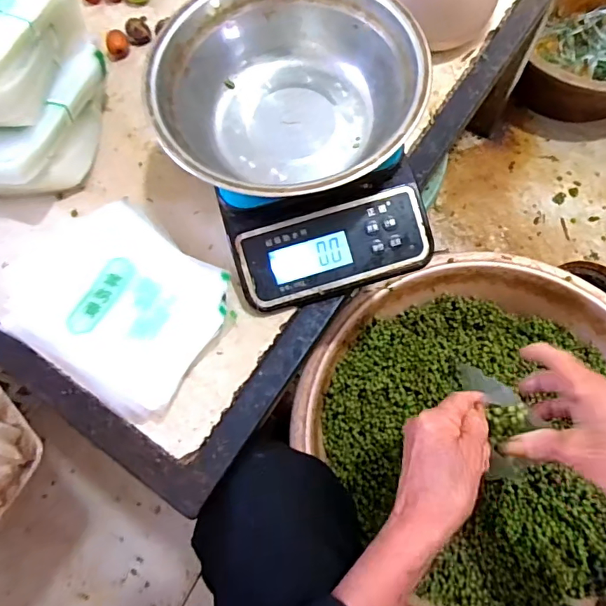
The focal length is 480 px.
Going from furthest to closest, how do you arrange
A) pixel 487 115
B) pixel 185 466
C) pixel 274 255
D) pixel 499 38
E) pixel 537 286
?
pixel 487 115 → pixel 537 286 → pixel 499 38 → pixel 274 255 → pixel 185 466

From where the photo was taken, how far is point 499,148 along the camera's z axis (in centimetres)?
92.0

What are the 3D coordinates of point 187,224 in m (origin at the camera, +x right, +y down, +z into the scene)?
(-0.097, -0.068, 0.414)

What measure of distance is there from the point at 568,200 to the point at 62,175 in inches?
33.29

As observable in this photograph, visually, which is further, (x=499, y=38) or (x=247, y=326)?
(x=499, y=38)

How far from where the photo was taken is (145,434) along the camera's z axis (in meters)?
0.365

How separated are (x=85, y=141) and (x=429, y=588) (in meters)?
0.529

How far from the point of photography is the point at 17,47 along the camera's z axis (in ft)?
1.128

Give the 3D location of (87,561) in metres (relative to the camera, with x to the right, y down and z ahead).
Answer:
(-0.322, 0.387, 0.758)

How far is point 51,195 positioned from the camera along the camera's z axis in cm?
43.1

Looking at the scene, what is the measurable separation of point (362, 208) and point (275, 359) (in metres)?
0.135

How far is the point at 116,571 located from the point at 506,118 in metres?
1.050

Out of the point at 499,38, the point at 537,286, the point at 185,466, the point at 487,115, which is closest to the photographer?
the point at 185,466

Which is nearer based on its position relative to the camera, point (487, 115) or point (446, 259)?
point (446, 259)

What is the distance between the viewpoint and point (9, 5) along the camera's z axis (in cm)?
35.0

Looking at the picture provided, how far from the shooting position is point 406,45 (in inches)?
12.97

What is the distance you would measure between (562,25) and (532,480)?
946 mm

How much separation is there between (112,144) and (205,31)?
14.1 centimetres

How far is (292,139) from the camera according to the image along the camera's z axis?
0.378m

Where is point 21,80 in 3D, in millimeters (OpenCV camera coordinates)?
(-204, -163, 356)

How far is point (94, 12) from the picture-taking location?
0.483 metres

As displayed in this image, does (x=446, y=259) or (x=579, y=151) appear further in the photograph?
(x=579, y=151)

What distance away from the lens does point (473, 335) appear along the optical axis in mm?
562
